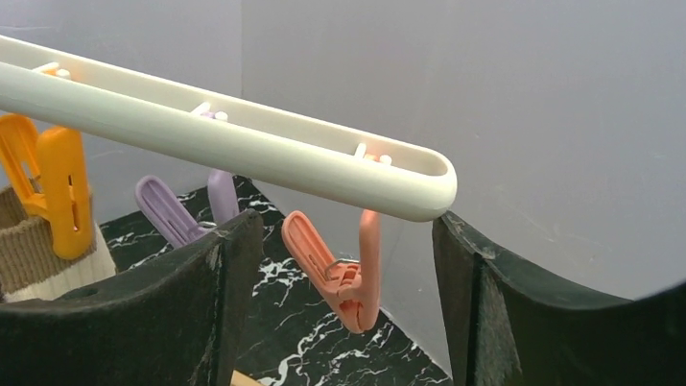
If a plan requires the orange clip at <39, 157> to be right of the gripper in the camera view, is that requirement met?
A. yes B. no

B

Starting a slow downward pan at the top of the picture, which would a viewer see before the other: the brown-and-beige banded sock at <35, 275> or the orange clip?
A. the orange clip B. the brown-and-beige banded sock

A

Which of left or right would make the claim 'the orange clip isn't on the gripper's ___' a lie, judging by the camera view?
A. left B. right

A

